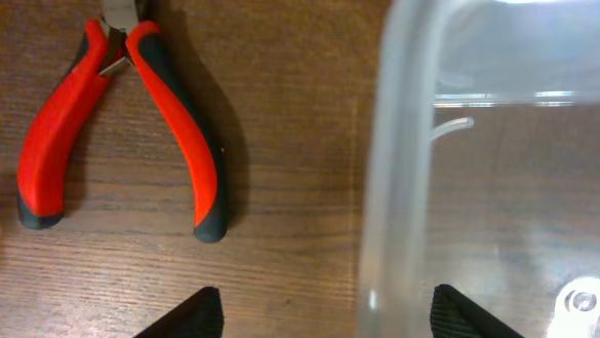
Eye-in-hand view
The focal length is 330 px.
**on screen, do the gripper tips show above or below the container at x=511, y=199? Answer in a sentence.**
The gripper tips appear below the container at x=511, y=199 in the image.

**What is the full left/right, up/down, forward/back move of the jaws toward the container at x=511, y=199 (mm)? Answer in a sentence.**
The fingertips need to go 75 mm right, 8 mm up and 47 mm forward.

